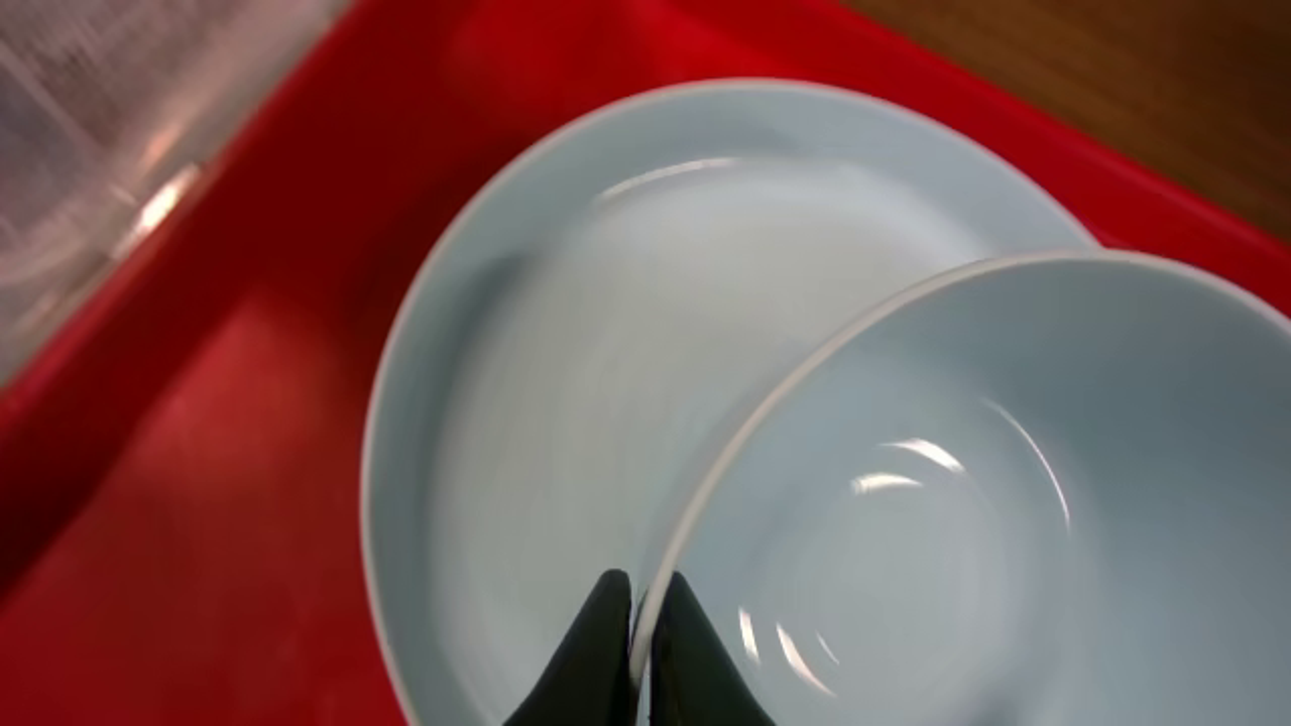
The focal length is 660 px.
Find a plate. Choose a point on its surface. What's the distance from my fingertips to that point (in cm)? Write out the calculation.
Where the fingertips would meet: at (637, 601), depth: about 9.5 cm
Plate: at (733, 208), depth: about 16.5 cm
Forward = object depth - fingertip depth = 16.5 - 9.5 = 7.0 cm
Right of the fingertips: about 2.4 cm
Down from the fingertips: about -7.3 cm
Distance = sqrt(forward^2 + right^2 + down^2) = sqrt(7.0^2 + 2.4^2 + (-7.3)^2) = 10.4 cm
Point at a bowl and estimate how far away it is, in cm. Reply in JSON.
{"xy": [979, 547], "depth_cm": 14.2}
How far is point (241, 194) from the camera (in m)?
0.14
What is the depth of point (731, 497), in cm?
13.9
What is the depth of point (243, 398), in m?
0.14
